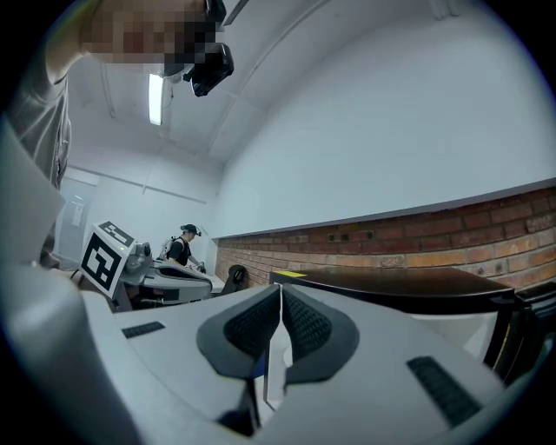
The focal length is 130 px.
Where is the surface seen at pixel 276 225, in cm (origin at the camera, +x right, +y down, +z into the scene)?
(-2.1, 2.0, 82.0)

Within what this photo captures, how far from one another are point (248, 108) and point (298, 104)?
3.221 ft

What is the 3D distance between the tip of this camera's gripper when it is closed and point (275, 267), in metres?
0.88

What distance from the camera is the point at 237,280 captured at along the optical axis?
47.26 inches

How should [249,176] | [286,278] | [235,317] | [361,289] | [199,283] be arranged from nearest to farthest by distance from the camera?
[235,317] → [361,289] → [199,283] → [286,278] → [249,176]

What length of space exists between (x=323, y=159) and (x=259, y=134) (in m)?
1.26

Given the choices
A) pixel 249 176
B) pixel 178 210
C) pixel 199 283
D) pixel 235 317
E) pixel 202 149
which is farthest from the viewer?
pixel 202 149

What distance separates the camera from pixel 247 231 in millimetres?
1133

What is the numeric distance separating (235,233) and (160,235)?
5.692 ft

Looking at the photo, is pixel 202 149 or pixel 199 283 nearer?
pixel 199 283

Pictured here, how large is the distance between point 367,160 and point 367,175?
0.226ft

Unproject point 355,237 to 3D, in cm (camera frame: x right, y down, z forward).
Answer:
(34.6, 7.1, 55.1)

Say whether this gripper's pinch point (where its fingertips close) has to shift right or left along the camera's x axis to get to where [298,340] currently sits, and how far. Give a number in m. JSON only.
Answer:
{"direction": "right", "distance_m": 0.020}

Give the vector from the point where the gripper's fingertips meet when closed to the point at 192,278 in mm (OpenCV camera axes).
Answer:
(-137, 39, 76)

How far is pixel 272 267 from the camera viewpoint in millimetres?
976

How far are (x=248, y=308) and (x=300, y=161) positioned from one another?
831mm

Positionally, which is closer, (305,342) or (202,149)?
(305,342)

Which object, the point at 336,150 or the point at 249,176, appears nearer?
the point at 336,150

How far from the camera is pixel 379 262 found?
45.0 centimetres

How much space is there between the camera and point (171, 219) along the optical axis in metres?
2.01

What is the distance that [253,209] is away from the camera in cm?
112.7

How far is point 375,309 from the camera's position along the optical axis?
5.7 centimetres

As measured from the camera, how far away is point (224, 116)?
63.22 inches

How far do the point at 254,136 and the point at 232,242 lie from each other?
1487mm

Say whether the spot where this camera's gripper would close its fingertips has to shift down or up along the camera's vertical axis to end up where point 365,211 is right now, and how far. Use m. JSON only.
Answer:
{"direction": "up", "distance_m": 0.091}

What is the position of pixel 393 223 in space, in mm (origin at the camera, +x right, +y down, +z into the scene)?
(455, 6, 434)

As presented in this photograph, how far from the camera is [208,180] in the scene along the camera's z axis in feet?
8.24
